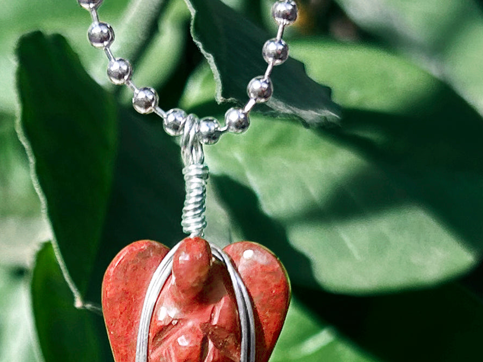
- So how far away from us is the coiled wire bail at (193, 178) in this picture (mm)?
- Approximately 121 mm.
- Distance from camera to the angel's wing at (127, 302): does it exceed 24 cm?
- No.
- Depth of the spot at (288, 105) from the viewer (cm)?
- Estimated at 11.7 cm.
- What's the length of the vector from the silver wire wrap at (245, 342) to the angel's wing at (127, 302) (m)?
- Roughly 0.011 m in a straight line.
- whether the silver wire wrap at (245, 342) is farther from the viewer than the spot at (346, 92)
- No.
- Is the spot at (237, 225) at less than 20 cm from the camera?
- Yes.
